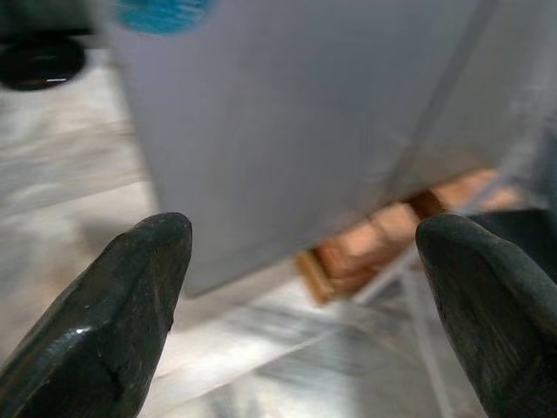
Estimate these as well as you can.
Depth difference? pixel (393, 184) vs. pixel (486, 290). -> 68 cm
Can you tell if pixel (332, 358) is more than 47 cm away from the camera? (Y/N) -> Y
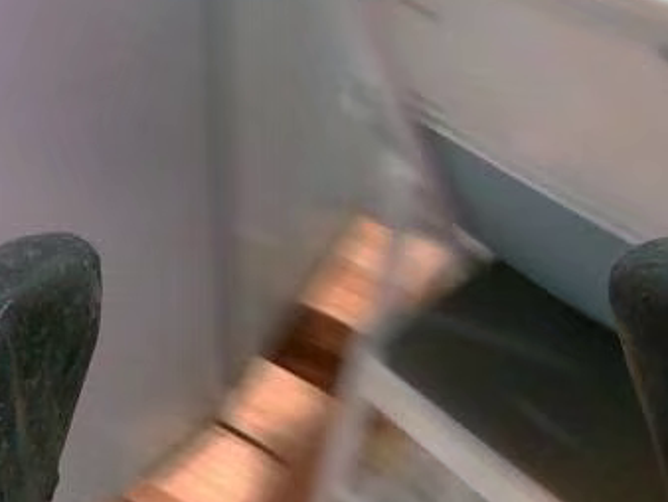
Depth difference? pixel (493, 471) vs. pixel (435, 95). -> 9 cm
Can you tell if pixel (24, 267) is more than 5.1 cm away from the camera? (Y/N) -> Y
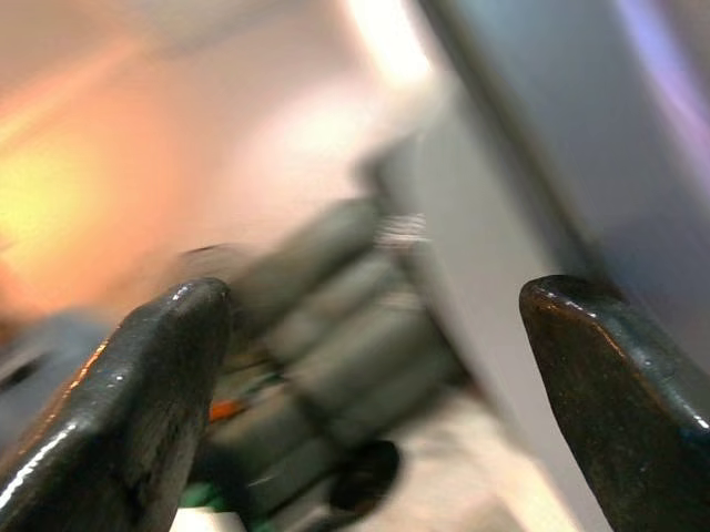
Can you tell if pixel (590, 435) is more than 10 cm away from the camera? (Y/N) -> N
